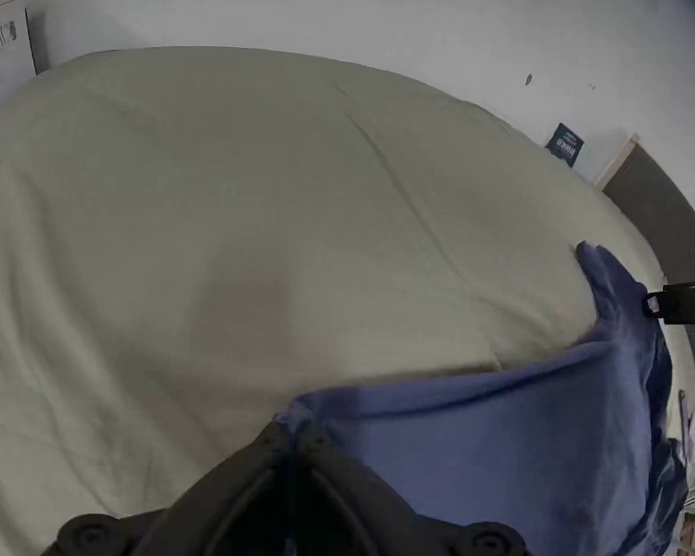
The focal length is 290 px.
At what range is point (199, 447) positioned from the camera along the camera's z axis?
3.75 inches

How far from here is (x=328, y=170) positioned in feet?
0.770

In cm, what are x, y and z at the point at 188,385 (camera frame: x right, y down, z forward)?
(-7.1, 4.8, 10.9)

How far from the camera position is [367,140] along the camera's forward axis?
0.296m

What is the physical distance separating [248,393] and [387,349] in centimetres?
7.7

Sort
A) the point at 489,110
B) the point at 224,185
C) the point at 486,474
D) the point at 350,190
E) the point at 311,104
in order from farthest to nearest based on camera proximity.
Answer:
1. the point at 489,110
2. the point at 311,104
3. the point at 350,190
4. the point at 224,185
5. the point at 486,474

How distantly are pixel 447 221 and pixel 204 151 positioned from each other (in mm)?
218

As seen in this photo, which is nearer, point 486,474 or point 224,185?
point 486,474

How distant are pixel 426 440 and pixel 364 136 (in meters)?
0.296

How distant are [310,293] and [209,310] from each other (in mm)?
56

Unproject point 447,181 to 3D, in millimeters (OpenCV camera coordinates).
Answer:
(111, -105, 295)

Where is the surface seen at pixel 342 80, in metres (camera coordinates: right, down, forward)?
(0.006, -0.363, 0.452)

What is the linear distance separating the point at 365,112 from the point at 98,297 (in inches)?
14.93

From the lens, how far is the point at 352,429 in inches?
4.90

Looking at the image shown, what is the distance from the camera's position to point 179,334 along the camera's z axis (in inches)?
4.74

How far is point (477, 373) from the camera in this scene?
0.162 meters

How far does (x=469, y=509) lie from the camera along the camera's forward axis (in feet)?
0.380

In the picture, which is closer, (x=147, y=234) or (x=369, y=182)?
(x=147, y=234)

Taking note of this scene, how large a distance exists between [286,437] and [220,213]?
144mm

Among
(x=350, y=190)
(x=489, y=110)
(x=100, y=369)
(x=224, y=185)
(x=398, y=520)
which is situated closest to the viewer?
(x=398, y=520)

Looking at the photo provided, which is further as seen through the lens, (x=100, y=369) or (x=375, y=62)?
(x=375, y=62)

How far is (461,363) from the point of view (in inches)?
6.43

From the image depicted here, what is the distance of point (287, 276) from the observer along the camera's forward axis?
0.159 metres
